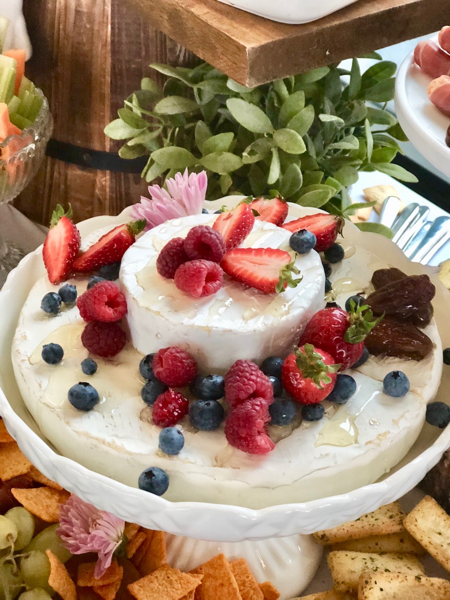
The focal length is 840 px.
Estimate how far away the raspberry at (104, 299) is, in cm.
49.3
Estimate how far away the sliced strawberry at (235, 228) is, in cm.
51.9
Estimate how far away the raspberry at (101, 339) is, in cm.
49.4
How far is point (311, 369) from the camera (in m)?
0.46
